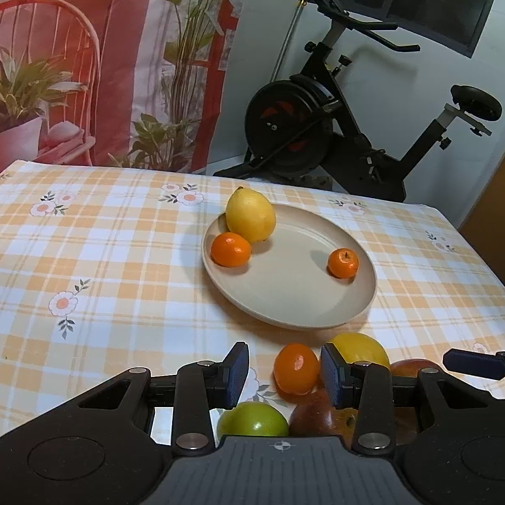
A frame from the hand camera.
Quick one: is the small orange located at (230, 251) under 2 centimeters wide? Format: JSON
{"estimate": false}
Compute the depth of the adjacent lemon located at (248, 210) in camera coordinates. In cm, please. A rough figure will do. Format: JSON
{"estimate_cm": 32}
Is the plate or is the exercise bike the farther one from the camera? Format: JSON
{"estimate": "exercise bike"}
Find the real distance, not the image one, between the small orange located at (230, 251) and the adjacent lemon located at (248, 210). In cm, please. A rough figure will do. Format: JSON
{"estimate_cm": 5}
